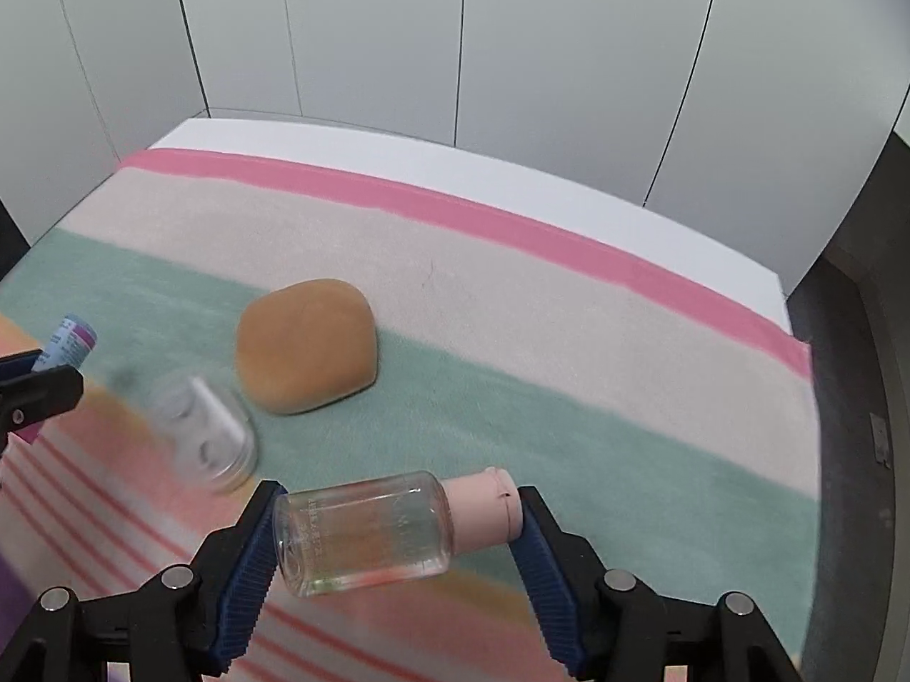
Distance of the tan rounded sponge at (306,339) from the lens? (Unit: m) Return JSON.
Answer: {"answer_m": 0.179}
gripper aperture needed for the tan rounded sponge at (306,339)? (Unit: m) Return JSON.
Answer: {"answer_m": 0.062}
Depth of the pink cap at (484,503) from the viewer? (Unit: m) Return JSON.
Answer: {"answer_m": 0.103}
